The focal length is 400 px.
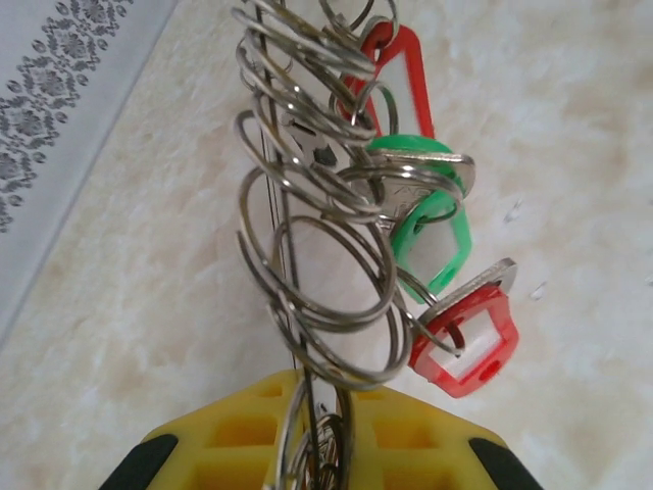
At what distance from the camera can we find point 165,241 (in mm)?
386

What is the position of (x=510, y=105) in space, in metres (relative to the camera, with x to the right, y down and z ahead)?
(0.133, -0.099, 0.277)

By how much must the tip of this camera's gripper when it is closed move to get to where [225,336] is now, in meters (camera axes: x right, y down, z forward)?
(-0.073, 0.034, 0.216)

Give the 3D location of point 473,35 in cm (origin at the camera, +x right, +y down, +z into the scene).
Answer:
(12.2, -16.9, 31.5)

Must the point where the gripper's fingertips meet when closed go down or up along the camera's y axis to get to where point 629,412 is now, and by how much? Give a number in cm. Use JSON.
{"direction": "down", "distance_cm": 4.3}

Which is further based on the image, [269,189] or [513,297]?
[269,189]

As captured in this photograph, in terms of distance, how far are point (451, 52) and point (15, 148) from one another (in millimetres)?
490

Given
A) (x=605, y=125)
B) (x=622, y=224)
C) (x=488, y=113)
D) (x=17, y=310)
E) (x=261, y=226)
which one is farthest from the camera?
(x=17, y=310)

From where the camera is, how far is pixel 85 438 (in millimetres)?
335

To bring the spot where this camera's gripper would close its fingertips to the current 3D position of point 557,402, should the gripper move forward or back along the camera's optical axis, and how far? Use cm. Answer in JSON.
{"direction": "forward", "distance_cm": 10.8}

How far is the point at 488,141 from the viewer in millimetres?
275

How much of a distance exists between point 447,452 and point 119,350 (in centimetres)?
36.2

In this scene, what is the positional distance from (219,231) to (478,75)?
0.802 feet

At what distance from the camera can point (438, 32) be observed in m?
0.33

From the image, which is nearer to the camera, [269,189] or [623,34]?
[623,34]

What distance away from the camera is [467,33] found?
319 millimetres

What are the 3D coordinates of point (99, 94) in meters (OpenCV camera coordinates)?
(-0.299, -0.209, 0.539)

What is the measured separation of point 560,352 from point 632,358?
1.19 inches

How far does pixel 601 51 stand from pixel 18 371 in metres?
0.58

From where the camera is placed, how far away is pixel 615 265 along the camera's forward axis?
0.698 feet

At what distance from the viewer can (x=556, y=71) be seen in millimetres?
271

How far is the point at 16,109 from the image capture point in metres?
0.47

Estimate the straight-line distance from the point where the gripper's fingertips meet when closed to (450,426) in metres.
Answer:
0.03

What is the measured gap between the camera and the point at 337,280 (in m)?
0.29

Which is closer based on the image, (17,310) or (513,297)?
(513,297)

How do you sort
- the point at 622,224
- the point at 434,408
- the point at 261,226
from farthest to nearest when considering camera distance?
the point at 261,226, the point at 622,224, the point at 434,408

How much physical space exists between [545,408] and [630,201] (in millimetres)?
124
